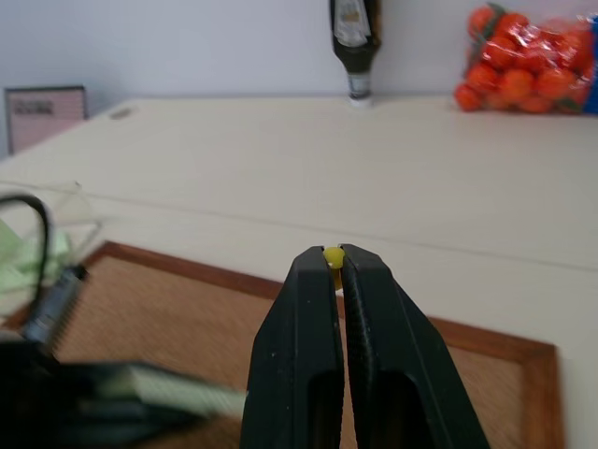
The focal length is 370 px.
Question: How far away does the yellow pushpin at (x=333, y=255) sit from the point where this was shot? Report lengths in cm. Number only.
Answer: 9.2

Question: What's the additional depth of the point at (x=573, y=19) compared with the point at (x=466, y=327)? Report lengths in cm. Number only.
Answer: 26.3

Question: Pick the nearer of the point at (x=505, y=373) and the point at (x=476, y=87).
Answer: point at (x=505, y=373)

